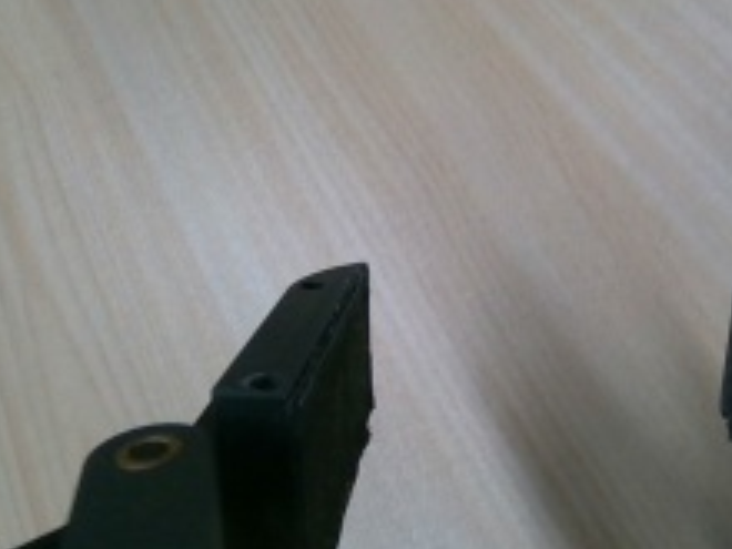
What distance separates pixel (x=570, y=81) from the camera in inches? 5.5 inches
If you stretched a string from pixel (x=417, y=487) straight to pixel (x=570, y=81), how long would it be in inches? 3.3 inches
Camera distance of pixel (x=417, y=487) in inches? 5.2 inches
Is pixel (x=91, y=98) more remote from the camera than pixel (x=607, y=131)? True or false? true
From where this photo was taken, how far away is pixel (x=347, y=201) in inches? 6.0 inches
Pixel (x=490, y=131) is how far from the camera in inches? 5.7 inches
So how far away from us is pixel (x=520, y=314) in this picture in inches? 5.2 inches
